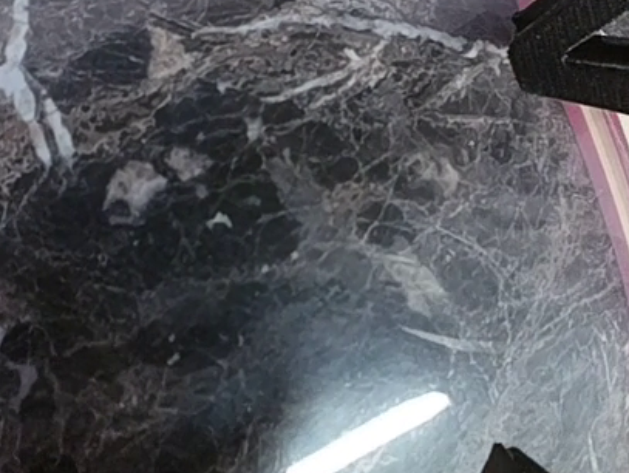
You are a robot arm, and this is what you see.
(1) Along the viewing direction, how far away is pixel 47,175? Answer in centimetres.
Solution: 11.0
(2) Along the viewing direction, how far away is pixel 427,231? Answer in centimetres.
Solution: 15.5
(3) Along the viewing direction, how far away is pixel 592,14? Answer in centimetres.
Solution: 11.3
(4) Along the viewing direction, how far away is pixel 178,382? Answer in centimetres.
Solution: 12.1
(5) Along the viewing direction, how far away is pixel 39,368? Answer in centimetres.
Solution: 10.7
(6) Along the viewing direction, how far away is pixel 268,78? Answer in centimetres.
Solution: 13.7
